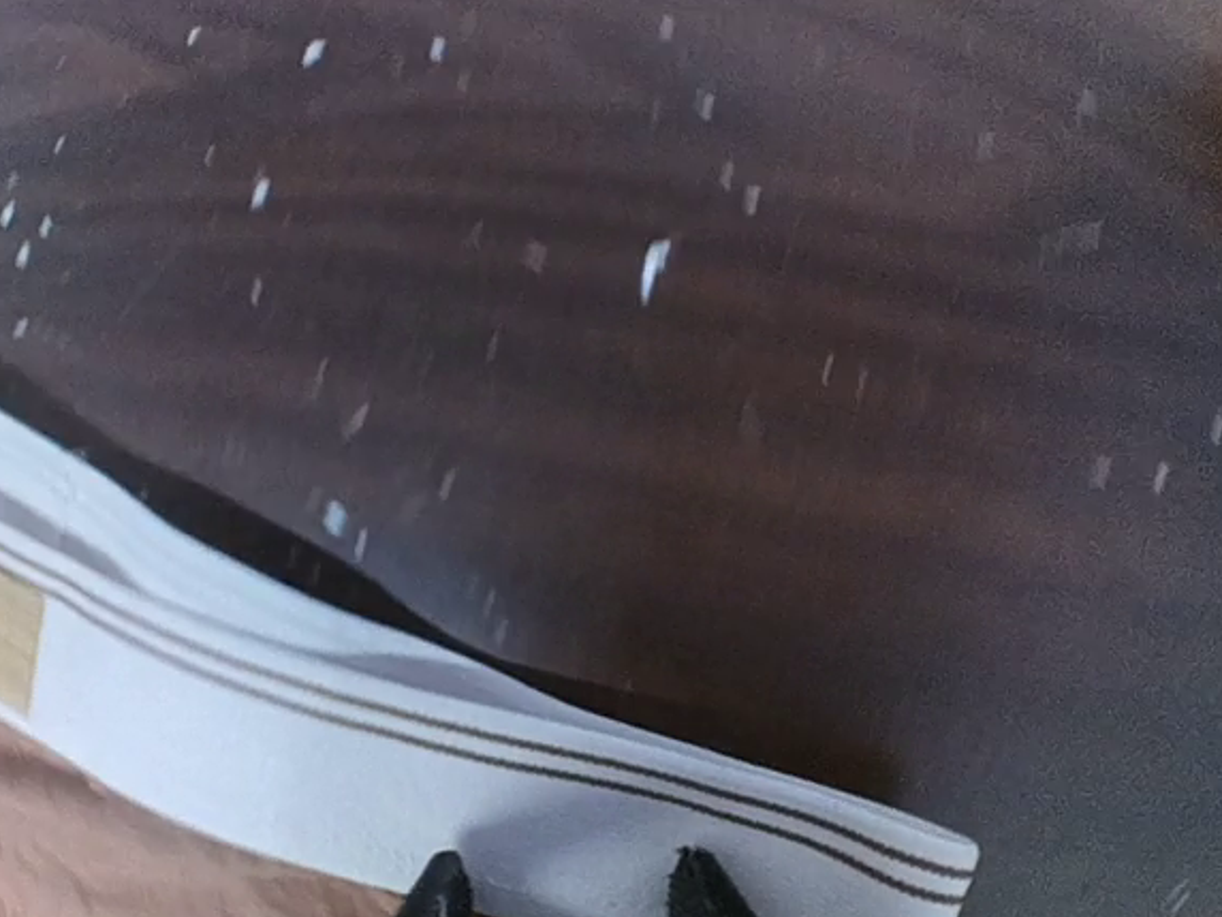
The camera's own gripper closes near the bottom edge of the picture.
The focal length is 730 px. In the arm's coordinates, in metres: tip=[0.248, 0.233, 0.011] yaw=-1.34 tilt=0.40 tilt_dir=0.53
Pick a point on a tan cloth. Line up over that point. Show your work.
Tan cloth: pixel (26, 890)
Where the gripper would land: (577, 864)
Error right in the picture ≈ -0.120 m
Error up in the picture ≈ -0.028 m
Picture right, in the arm's axes = (cos(yaw), sin(yaw)) = (cos(-1.34), sin(-1.34)) = (0.229, -0.973)
Picture up, in the arm's axes = (-sin(yaw), cos(yaw)) = (0.973, 0.229)
Move = error right × picture right + error up × picture up = -0.120 × (0.229, -0.973) + (-0.028) × (0.973, 0.229) = (-0.055, 0.110) m
Goal = tip + move = (0.248, 0.233) + (-0.055, 0.110) = (0.193, 0.343) m
Distance to move = √((-0.055)² + 0.110²) = 0.123 m
Already lined up (within 0.02 m)? 0.123 ≥ 0.02, so no
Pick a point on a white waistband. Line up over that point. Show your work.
White waistband: pixel (306, 734)
Where the gripper would land: (577, 864)
Error right in the picture ≈ -0.041 m
Error up in the picture ≈ 0.018 m
Picture right, in the arm's axes = (cos(yaw), sin(yaw)) = (cos(-1.34), sin(-1.34)) = (0.229, -0.973)
Picture up, in the arm's axes = (-sin(yaw), cos(yaw)) = (0.973, 0.229)
Move = error right × picture right + error up × picture up = -0.041 × (0.229, -0.973) + 0.018 × (0.973, 0.229) = (0.008, 0.044) m
Goal = tip + move = (0.248, 0.233) + (0.008, 0.044) = (0.256, 0.277) m
Distance to move = √(0.008² + 0.044²) = 0.045 m
Already lined up (within 0.02 m)? 0.045 ≥ 0.02, so no
